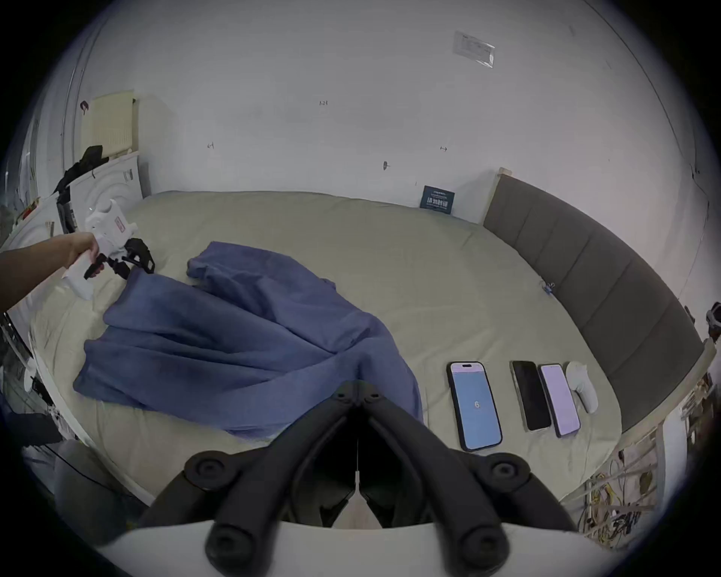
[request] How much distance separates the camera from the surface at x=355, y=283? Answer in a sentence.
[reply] In camera coordinates, the surface at x=355, y=283 has a depth of 0.440 meters.
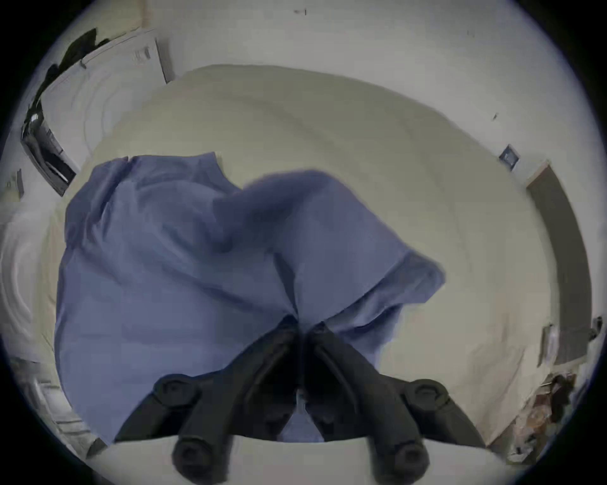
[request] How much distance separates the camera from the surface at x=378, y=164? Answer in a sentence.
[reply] In camera coordinates, the surface at x=378, y=164 has a depth of 0.222 meters.
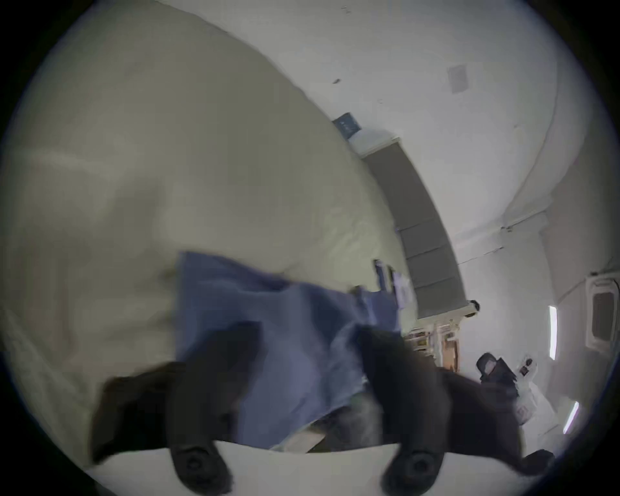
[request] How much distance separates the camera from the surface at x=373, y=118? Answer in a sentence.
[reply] In camera coordinates, the surface at x=373, y=118 has a depth of 0.958 meters.
